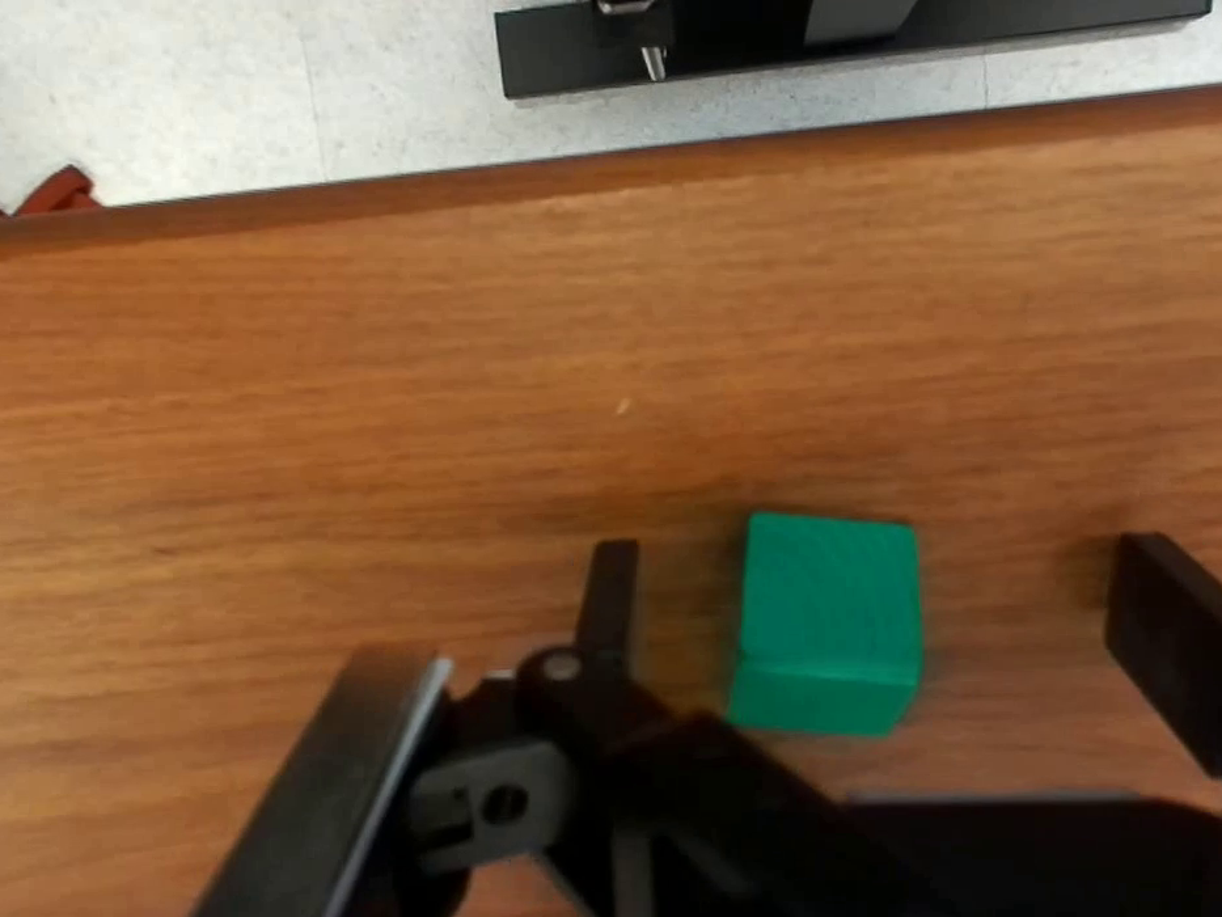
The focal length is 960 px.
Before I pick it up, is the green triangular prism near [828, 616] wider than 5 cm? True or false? false
